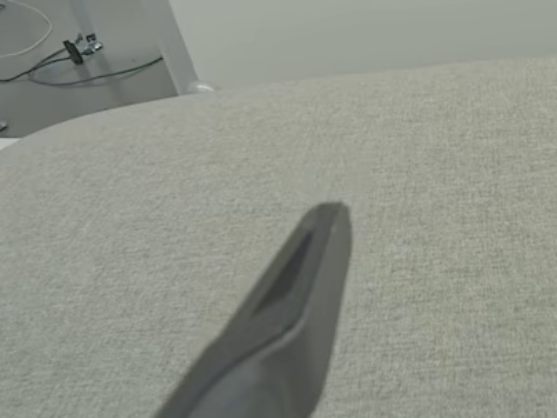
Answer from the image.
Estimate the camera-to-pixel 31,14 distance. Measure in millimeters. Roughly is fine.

1986

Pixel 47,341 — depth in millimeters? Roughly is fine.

290

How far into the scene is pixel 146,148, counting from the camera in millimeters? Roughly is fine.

405

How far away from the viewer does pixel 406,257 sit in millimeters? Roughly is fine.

259

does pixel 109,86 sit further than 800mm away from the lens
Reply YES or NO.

YES

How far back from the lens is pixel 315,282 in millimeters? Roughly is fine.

89

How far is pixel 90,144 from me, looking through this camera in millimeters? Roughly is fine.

439

